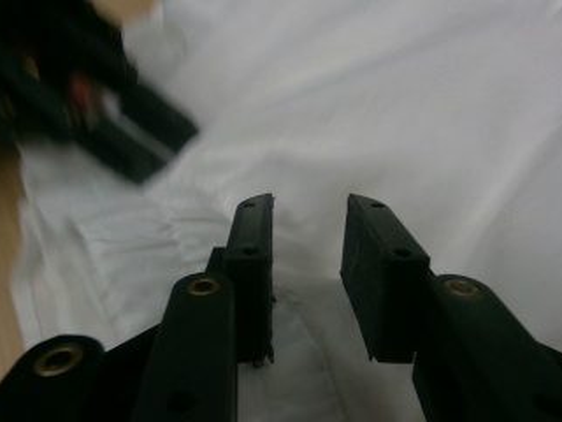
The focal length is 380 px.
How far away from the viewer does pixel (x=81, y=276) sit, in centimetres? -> 17.8 centimetres.
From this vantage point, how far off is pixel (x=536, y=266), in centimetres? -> 15.5 centimetres.
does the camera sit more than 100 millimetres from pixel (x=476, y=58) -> Yes.
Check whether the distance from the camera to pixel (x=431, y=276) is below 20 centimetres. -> Yes.
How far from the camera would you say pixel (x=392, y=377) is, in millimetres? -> 125 millimetres.
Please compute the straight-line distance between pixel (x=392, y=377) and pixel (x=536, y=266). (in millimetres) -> 79 millimetres.
